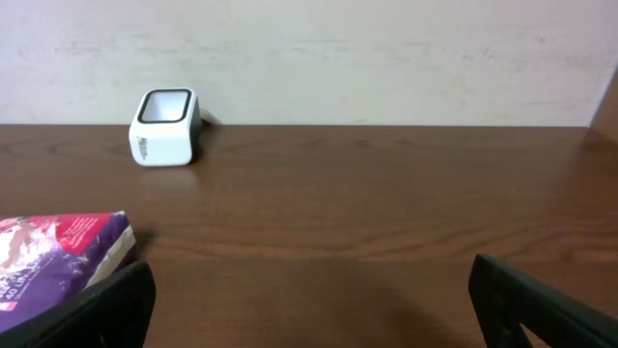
Measured at the fingertips, my distance to the purple packet is 250 millimeters.
